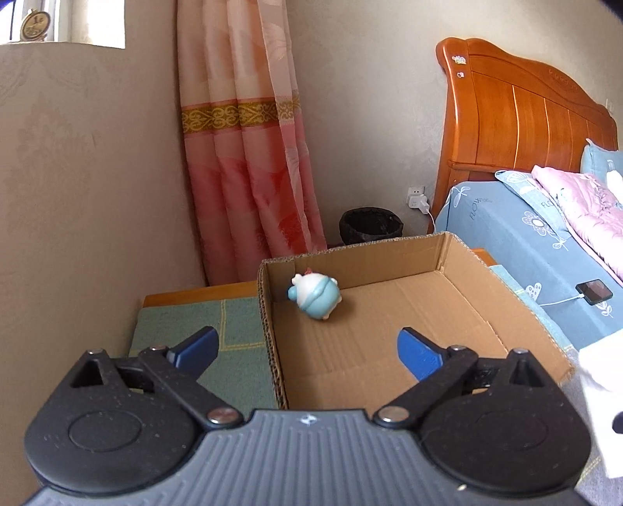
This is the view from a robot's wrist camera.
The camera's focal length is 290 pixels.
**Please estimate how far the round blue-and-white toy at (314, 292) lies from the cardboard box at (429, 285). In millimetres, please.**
approximately 166 millimetres

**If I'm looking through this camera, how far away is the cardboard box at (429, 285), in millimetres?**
approximately 363 millimetres

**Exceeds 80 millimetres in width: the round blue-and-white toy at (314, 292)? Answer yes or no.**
no

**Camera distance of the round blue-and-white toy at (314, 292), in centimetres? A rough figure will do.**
approximately 30 centimetres

